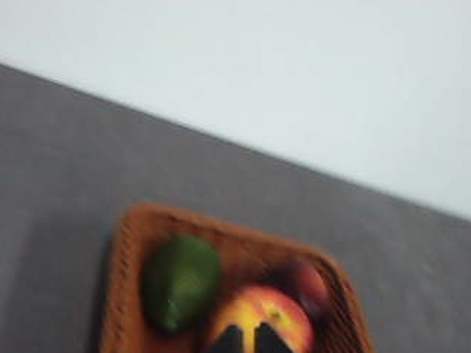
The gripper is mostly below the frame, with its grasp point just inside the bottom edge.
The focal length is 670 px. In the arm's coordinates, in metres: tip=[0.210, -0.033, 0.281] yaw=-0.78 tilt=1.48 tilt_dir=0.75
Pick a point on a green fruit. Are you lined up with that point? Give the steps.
Green fruit: pixel (178, 283)
Spot straight below the gripper: below the picture
Offset right in the picture ~ 0.021 m
Offset up in the picture ~ 0.284 m
Picture right, in the arm's axes = (cos(yaw), sin(yaw)) = (cos(-0.78), sin(-0.78)) = (0.711, -0.703)
Picture up, in the arm's axes = (-sin(yaw), cos(yaw)) = (0.703, 0.711)
Move = offset right * picture right + offset up * picture up = 0.021 * (0.711, -0.703) + 0.284 * (0.703, 0.711) = (0.215, 0.187) m
New position = tip + move = (0.210, -0.033) + (0.215, 0.187) = (0.425, 0.154) m
Length of the move = sqrt(0.215**2 + 0.187**2) = 0.285 m
Lined up (within 0.02 m)? 0.285 >= 0.02, so no
